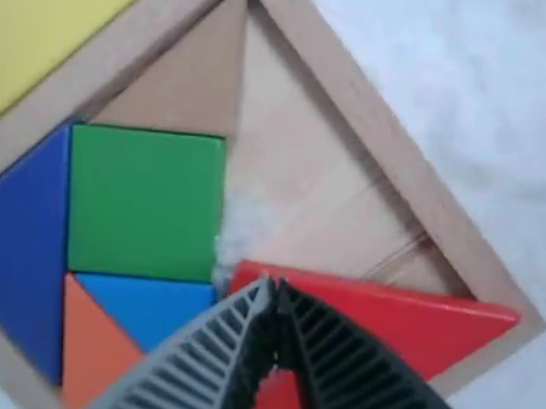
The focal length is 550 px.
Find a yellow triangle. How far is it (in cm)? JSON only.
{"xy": [4, 11], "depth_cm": 12.7}
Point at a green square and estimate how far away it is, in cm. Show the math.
Position in the image: (146, 189)
Opposite edges: (70, 196), (220, 209)
Apparent span = √((220 - 70)² + (209 - 196)²) = 151 px
Physical span ≈ 3.5 cm
Depth = focal length × physical span / apparent span = 550 × 3.5 / 151 = 12.7 cm
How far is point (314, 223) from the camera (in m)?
0.134
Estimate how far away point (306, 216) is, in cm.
13.4
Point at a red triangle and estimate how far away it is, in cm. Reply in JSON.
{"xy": [432, 331], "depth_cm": 13.4}
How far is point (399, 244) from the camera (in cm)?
13.3
